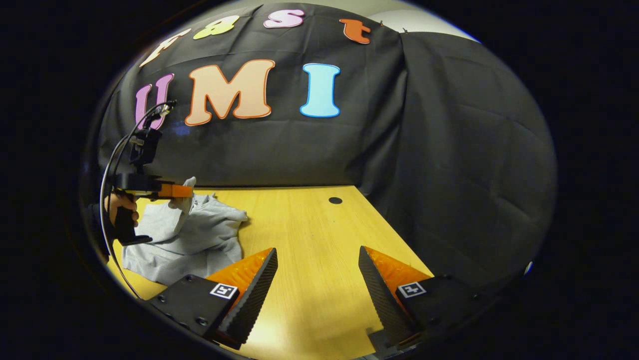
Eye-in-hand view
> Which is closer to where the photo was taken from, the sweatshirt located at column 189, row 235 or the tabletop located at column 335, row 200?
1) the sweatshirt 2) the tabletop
1
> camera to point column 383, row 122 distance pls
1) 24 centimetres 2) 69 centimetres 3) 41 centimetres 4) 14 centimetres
2
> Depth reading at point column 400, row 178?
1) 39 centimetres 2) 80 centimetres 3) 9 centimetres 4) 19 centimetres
2
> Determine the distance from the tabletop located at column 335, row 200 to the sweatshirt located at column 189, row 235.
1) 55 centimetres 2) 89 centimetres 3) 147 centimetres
1
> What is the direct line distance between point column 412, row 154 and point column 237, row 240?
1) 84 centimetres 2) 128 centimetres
1
